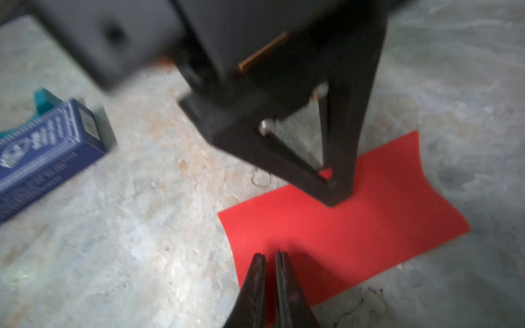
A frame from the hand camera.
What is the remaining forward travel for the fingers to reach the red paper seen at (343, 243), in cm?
0.8cm.
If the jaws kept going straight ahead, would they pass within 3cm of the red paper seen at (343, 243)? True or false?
False.
